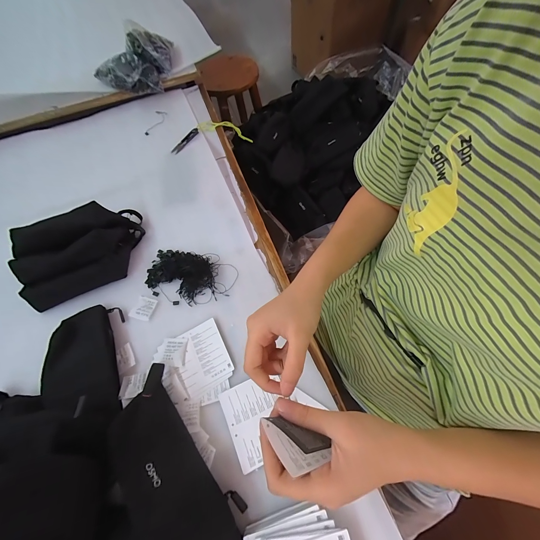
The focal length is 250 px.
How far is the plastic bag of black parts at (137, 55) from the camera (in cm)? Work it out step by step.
Opposite edges: (104, 61), (162, 91)
Physical span ≈ 17.2 cm
Apparent span = √((162 − 104)² + (91 − 61)²) = 65 px
Depth = focal length × physical span ÷ apparent span = 250 × 17.2 ÷ 65 = 66.2 cm
